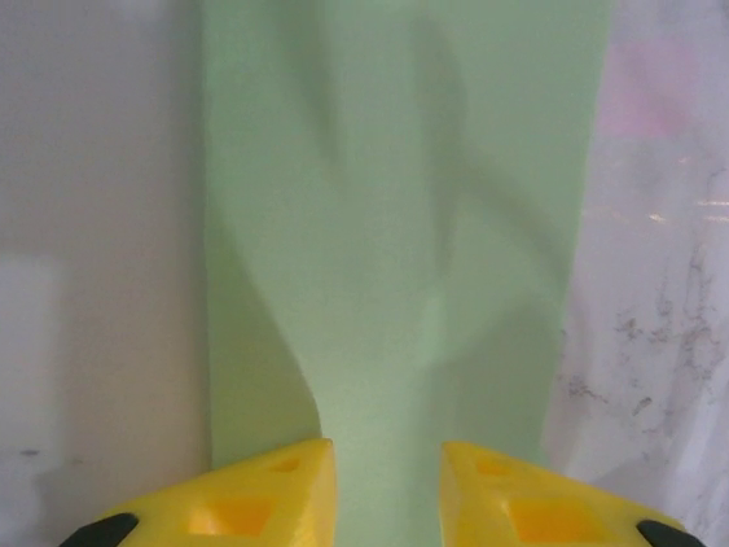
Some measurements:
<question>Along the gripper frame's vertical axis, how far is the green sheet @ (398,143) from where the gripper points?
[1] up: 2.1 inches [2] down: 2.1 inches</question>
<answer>1</answer>
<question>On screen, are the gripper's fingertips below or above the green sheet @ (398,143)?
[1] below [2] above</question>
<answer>1</answer>
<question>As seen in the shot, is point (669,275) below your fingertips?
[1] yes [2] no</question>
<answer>2</answer>
